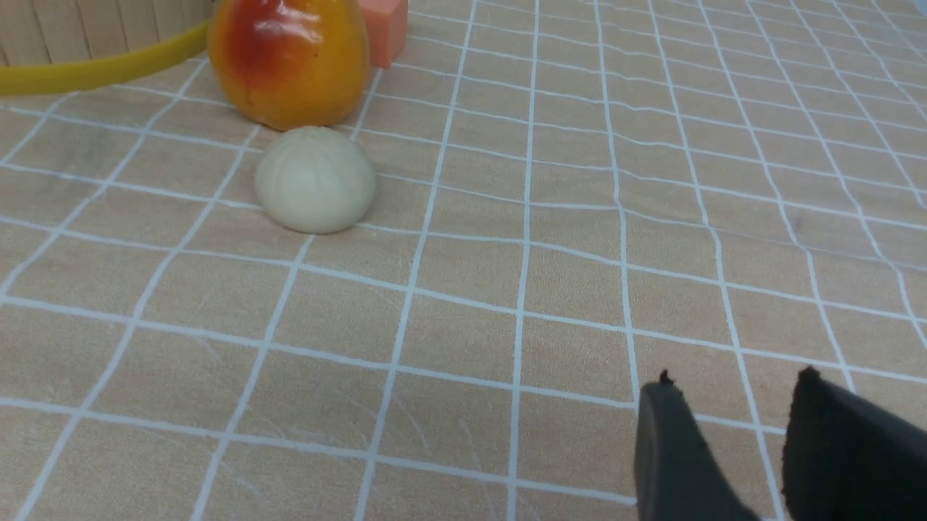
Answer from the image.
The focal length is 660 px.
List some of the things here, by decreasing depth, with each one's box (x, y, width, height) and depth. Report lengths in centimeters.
- red yellow apple: [208, 0, 161, 132], 31.3 cm
- white round object: [255, 127, 122, 107], 27.8 cm

